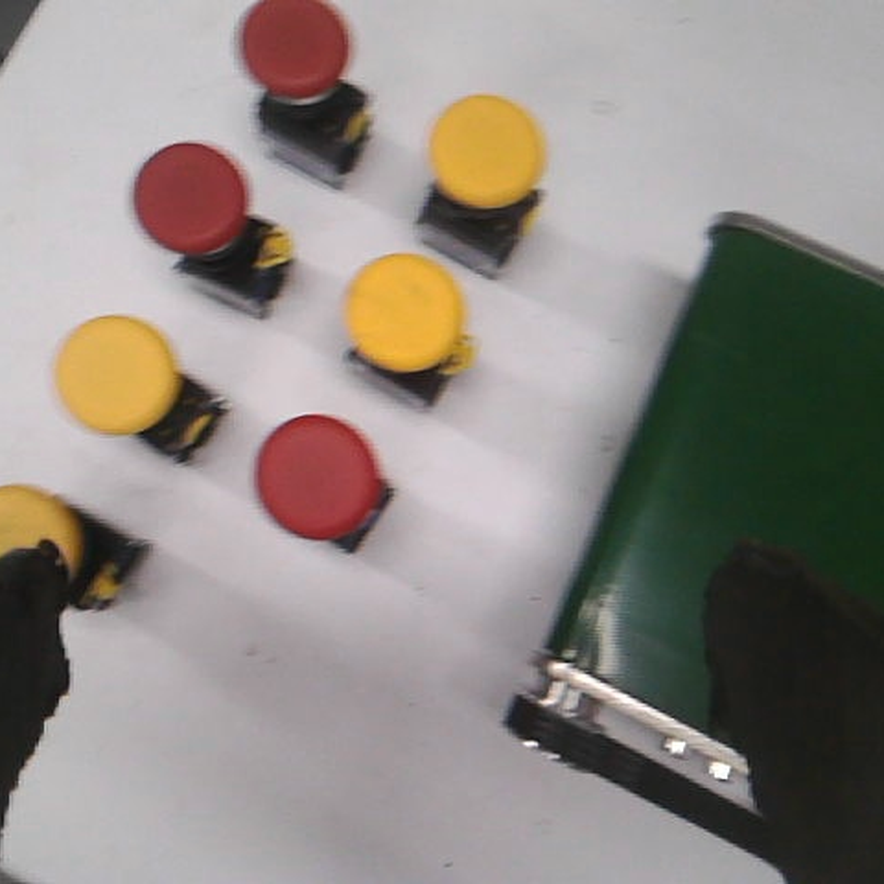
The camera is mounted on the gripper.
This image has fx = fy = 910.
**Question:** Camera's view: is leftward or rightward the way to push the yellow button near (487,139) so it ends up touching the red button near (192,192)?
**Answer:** leftward

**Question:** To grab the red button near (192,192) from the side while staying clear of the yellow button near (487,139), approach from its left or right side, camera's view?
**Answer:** left

